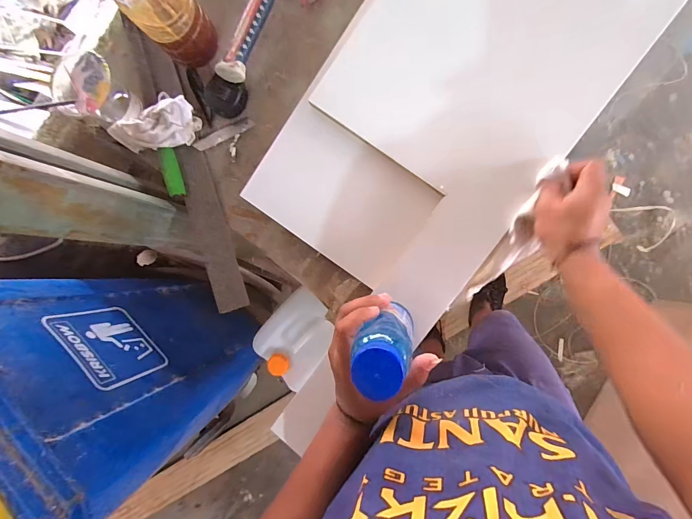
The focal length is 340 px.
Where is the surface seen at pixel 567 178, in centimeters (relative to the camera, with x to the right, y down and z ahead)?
(26.3, -9.6, 40.4)

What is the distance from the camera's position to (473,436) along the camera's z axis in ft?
0.975

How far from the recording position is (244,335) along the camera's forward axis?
1171 millimetres

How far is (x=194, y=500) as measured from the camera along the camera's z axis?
54.89 inches

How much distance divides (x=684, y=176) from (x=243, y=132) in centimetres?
146.2

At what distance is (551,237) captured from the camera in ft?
1.262

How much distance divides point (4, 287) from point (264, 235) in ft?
1.964

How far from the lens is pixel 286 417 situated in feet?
1.589

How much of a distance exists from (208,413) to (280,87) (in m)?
0.983

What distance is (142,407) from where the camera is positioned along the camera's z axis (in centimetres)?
68.5

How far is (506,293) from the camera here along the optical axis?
1189mm

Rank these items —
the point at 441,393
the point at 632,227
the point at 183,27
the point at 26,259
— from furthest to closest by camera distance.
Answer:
1. the point at 632,227
2. the point at 26,259
3. the point at 183,27
4. the point at 441,393

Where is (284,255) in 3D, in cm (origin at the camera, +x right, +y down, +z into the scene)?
(-9.7, -0.6, 53.5)

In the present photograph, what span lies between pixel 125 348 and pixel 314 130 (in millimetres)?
659

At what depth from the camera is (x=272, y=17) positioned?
0.535 meters

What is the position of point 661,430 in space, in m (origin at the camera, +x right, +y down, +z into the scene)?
(0.256, 0.139, 0.276)

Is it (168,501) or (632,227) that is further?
(168,501)

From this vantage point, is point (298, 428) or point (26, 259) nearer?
point (298, 428)

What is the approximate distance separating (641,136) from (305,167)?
1.283m

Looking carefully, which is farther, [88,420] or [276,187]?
[88,420]

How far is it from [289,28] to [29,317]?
0.719 m

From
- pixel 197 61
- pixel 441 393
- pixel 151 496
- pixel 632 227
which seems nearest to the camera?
pixel 441 393

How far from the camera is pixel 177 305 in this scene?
1031 millimetres
